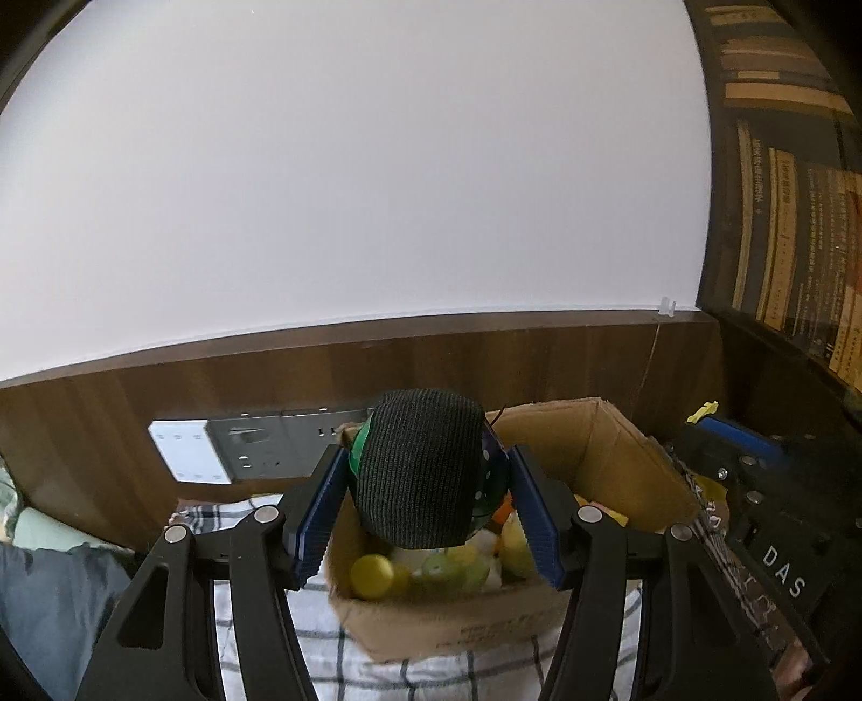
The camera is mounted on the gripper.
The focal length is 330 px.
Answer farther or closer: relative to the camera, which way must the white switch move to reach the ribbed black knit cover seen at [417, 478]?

Closer

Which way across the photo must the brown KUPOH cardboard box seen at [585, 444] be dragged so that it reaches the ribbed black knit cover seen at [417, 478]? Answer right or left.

Left

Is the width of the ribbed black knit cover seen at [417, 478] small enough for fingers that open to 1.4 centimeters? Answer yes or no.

No

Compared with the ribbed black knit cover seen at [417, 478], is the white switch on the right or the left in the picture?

Left

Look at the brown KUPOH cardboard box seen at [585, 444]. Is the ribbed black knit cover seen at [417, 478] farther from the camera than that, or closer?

Closer

